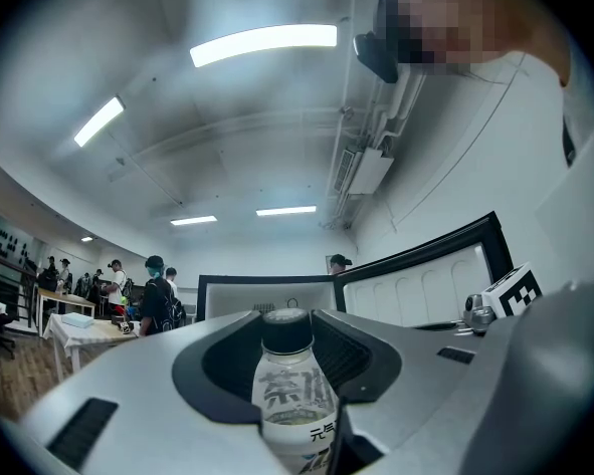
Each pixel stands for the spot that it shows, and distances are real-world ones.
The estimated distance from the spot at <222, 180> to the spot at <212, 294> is 10.5 ft.
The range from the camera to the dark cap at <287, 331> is 0.3 ft.
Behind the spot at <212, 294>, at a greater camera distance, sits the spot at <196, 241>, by 12.3 ft.
